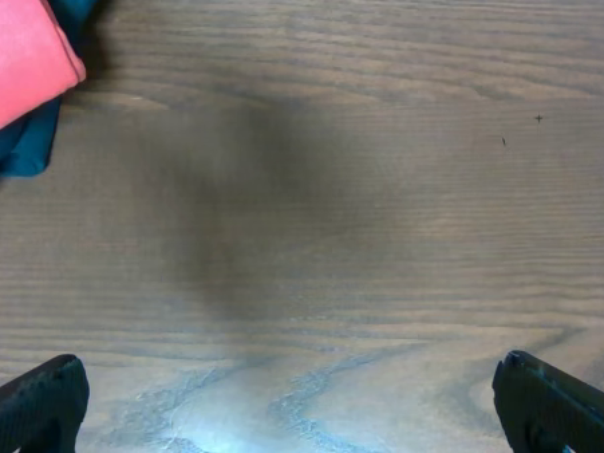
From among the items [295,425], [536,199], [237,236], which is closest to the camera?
[295,425]

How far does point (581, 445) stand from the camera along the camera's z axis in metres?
0.071

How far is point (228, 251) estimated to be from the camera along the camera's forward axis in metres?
0.300

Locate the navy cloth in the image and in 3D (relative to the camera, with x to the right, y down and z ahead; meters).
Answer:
[2,169], at (-0.204, -0.039, 0.287)

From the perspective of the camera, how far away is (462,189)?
0.331m

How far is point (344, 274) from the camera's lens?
30.5cm

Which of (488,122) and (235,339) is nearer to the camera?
(235,339)

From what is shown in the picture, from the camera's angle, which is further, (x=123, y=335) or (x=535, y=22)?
(x=535, y=22)

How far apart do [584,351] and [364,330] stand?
0.159m

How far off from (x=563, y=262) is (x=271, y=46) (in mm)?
277

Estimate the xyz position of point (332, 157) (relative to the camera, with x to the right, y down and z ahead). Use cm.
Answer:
(2.3, -5.1, 32.5)

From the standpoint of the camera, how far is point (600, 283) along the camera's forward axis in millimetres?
325

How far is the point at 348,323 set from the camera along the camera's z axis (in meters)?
0.297

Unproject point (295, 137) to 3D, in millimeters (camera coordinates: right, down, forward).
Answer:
(-5, -67, 326)

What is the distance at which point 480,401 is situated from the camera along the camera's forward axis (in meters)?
0.294

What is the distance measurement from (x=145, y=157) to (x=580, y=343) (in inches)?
13.30

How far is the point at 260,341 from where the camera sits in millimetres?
288

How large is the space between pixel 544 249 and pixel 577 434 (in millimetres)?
289
